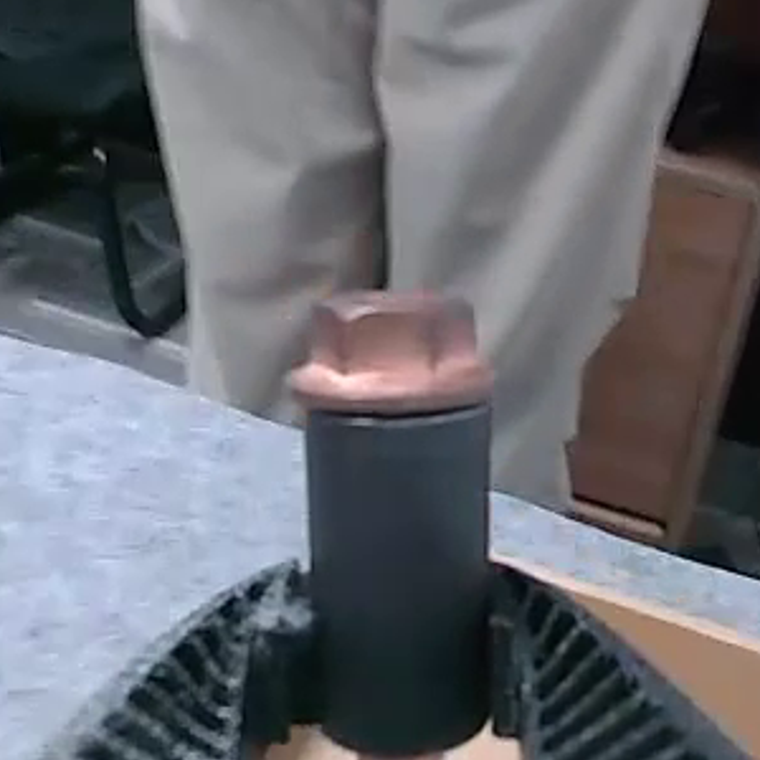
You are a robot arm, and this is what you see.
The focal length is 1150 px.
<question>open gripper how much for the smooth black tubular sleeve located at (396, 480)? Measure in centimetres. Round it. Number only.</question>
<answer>2</answer>
